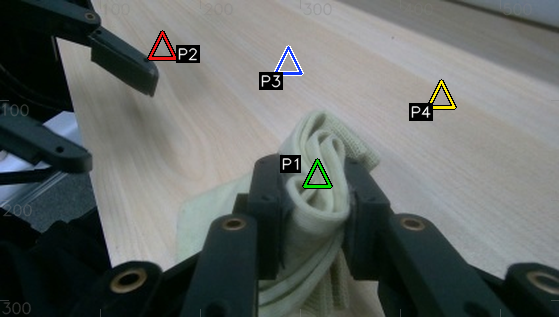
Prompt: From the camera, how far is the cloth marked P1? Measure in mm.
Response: 88

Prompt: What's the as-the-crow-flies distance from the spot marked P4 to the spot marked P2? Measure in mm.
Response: 227

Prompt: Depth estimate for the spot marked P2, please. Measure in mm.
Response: 255

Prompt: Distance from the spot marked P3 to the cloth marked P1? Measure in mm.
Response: 128

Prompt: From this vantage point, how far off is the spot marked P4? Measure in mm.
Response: 145

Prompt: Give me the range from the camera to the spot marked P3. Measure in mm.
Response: 194

